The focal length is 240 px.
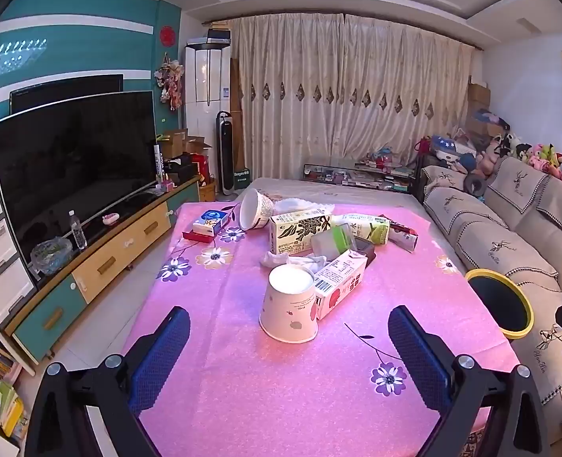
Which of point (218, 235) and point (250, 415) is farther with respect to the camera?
point (218, 235)

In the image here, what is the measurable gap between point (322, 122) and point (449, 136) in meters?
1.594

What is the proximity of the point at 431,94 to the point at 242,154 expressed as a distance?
2485 mm

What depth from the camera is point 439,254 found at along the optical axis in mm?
465

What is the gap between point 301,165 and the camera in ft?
9.845

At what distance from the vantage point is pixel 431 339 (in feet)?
0.229

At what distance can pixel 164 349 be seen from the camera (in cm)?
7.9

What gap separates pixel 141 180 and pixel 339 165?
2.198 meters

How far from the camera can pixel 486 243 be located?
104.3cm

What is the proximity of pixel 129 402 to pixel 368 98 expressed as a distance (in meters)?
3.084

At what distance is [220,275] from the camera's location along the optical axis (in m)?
0.404

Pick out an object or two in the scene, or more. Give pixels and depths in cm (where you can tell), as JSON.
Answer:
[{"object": "tea carton", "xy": [300, 230], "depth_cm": 44.7}, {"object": "green-labelled bottle", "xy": [367, 228], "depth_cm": 47.9}, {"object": "crumpled tissue", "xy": [288, 259]}, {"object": "tipped noodle bowl", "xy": [255, 210], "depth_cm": 50.7}, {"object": "snack wrapper", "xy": [405, 236], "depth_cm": 47.9}, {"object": "strawberry milk carton", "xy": [340, 281], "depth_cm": 32.2}]

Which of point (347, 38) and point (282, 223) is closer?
point (282, 223)

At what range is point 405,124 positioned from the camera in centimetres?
245.6

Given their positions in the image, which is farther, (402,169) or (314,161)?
(314,161)

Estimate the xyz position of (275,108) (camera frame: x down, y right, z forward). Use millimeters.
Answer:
(-1463, -72, 2706)

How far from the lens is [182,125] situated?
7.990 feet

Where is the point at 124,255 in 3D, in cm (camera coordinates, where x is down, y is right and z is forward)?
(16.4, -104.3, 137.6)
